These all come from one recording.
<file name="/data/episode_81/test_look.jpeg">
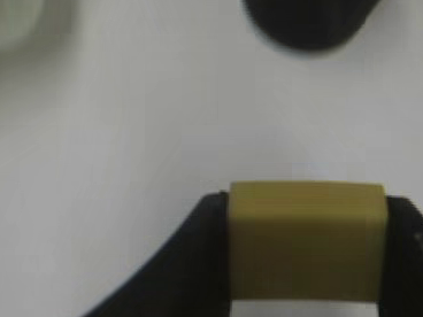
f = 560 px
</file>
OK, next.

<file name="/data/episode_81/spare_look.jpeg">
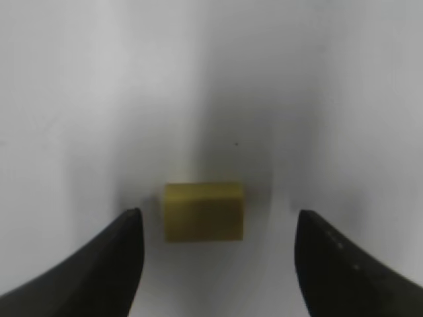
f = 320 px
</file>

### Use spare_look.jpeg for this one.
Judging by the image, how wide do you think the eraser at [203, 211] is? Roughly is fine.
Approximately 3 cm.

